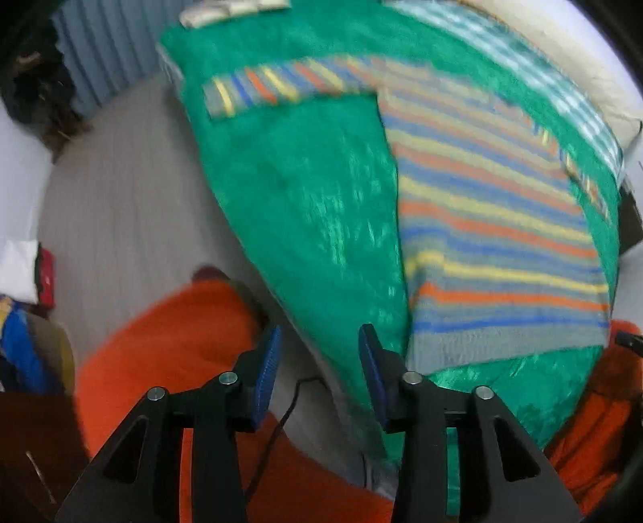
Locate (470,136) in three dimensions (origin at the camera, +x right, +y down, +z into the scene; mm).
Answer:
(208, -178, 259)

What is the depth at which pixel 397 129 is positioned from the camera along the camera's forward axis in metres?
0.243

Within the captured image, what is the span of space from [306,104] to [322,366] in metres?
0.284

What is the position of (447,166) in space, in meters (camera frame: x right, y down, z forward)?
(0.140, -0.110, 0.229)

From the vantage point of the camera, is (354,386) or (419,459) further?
(354,386)

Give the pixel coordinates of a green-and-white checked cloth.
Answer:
(563, 100)

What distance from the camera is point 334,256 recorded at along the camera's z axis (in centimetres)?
18.9

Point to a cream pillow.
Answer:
(582, 60)

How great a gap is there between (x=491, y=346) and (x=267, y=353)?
0.572 ft

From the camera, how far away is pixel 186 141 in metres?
0.819

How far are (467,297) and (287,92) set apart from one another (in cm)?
30.5

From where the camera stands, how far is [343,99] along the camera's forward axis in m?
0.265

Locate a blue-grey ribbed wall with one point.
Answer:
(100,52)

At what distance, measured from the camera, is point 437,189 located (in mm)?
214

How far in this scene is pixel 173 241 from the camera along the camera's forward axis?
667 mm

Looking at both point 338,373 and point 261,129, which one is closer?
point 338,373

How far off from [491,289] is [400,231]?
0.321ft

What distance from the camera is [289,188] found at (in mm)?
209

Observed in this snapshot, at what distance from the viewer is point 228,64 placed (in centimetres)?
29.8

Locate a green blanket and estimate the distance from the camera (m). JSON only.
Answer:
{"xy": [314, 209], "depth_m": 0.202}

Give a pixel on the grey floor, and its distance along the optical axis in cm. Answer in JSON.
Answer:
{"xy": [120, 193], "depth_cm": 72.5}

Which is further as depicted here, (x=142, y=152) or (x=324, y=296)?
(x=142, y=152)

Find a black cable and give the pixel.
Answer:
(283,421)
